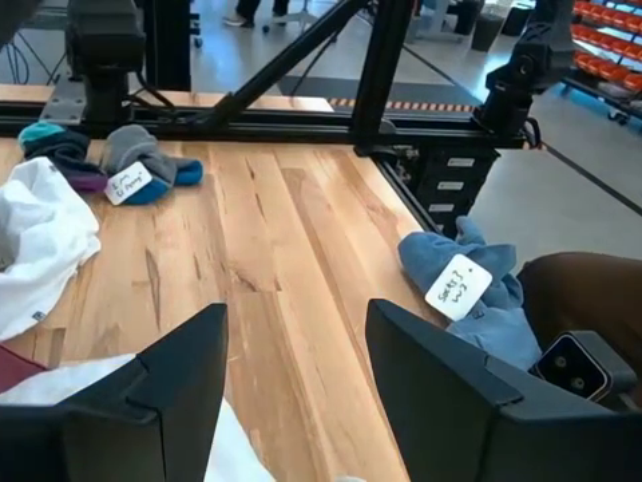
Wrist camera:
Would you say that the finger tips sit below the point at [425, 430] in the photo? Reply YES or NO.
NO.
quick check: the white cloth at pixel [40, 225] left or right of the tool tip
Left.
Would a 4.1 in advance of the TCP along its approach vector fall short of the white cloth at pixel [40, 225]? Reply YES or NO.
YES.
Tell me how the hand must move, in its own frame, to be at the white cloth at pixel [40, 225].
7.3 in left; 1.8 in down; 8.9 in forward.
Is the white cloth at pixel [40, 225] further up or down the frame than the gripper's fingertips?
Up.
